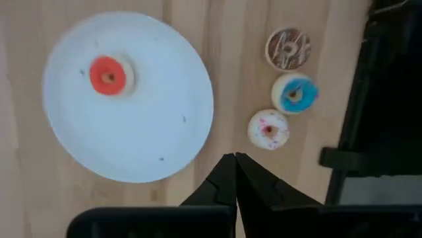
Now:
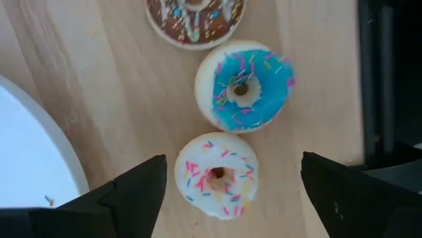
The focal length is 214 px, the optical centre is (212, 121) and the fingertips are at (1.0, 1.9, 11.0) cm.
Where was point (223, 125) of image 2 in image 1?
[282, 107]
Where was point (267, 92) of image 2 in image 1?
[305, 98]
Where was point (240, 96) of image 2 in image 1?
[292, 97]
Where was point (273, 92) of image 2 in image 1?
[307, 99]
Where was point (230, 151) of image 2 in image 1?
[281, 119]
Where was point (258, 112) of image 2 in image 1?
[298, 105]
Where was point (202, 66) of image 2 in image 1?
[278, 79]
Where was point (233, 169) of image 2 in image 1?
[278, 128]
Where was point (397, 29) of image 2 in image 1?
[369, 87]
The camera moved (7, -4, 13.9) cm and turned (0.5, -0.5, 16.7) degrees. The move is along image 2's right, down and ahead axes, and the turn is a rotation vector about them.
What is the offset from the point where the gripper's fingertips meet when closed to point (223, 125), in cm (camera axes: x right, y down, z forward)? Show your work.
Match in image 1: (282, 107)
Lens distortion: small
With the camera's turn undone = (282, 107) rotated by (-0.5, 0.5, -16.7) degrees = (277, 89)
Disparity in x = 277 - 223 = 54 px
Pixels from centre = 277 - 212 = 65 px
Depth = (focal length * move right - pixels from centre * move ahead) / disparity = (214 * 7 - 65 * 13.9) / 54 = (1498 - 903.5) / 54 = 594.5 / 54 = 11.0 cm
Right of the camera = (x - centre x) * depth / focal length = (223 - 212) * 11.0 / 214 = 0.6 cm
Down from the camera = (y - centre y) * depth / focal length = (125 - 121) * 11.0 / 214 = 0.2 cm
From the fingertips = (right, down, depth) - fingertips = (0.6, 0.2, 11.0) - (1.0, 1.9, 11.0) = (-0.4, -1.7, 0.0) cm
Between the fingers? maybe
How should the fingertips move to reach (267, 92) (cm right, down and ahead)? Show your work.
Match in image 1: (305, 98)
Lens distortion: small
With the camera's turn undone = (305, 98) rotated by (-0.5, 0.5, -16.7) degrees = (297, 74)
Disparity in x = 297 - 267 = 30 px
Pixels from centre = 297 - 212 = 85 px
Depth = (focal length * move right - pixels from centre * move ahead) / disparity = (214 * 7 - 85 * 13.9) / 30 = (1498 - 1181.5) / 30 = 316.5 / 30 = 10.6 cm
Right of the camera = (x - centre x) * depth / focal length = (267 - 212) * 10.6 / 214 = 2.7 cm
Down from the camera = (y - centre y) * depth / focal length = (92 - 121) * 10.6 / 214 = -1.4 cm
From the fingertips = (right, down, depth) - fingertips = (2.7, -1.4, 10.6) - (1.0, 1.9, 11.0) = (1.7, -3.3, -0.4) cm
Between the fingers? no
